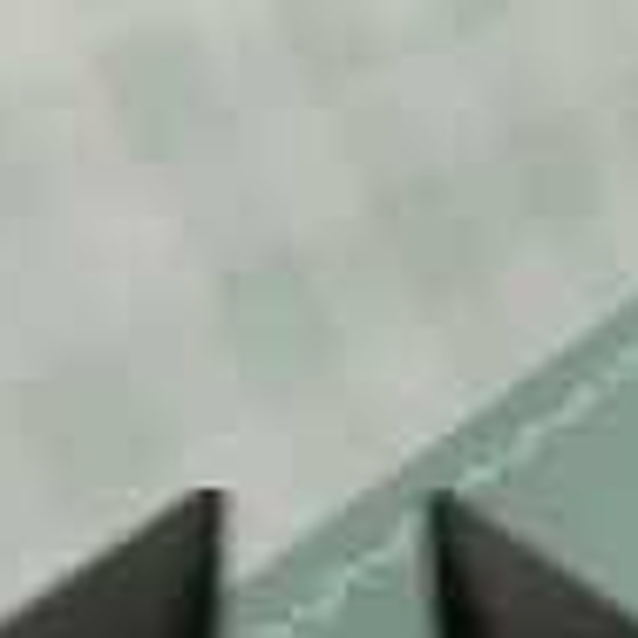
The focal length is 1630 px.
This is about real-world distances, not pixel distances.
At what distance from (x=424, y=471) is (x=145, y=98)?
0.143m

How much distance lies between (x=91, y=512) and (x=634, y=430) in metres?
0.233

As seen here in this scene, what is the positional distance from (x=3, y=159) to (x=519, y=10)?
0.806 ft

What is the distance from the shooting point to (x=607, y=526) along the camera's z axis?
1.827 feet

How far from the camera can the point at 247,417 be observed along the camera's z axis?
1.537 feet

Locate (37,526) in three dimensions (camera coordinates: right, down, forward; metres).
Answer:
(-0.071, 0.052, 0.413)

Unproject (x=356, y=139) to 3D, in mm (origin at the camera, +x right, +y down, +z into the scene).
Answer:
(12, -59, 531)

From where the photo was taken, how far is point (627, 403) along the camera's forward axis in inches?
22.99

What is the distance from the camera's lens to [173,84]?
48.6 cm

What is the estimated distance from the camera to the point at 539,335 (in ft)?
1.849

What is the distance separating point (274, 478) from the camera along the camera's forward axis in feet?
1.536

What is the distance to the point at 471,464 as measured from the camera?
523mm

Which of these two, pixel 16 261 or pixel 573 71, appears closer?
pixel 16 261

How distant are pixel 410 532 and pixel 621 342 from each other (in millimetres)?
139

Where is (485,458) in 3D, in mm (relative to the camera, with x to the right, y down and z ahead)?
(54, 45, 528)

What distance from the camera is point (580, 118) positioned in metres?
0.616

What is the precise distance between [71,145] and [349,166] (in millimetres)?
106

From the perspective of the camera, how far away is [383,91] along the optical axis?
1.795 feet

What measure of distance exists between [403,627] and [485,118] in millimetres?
192

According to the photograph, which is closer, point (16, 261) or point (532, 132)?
point (16, 261)
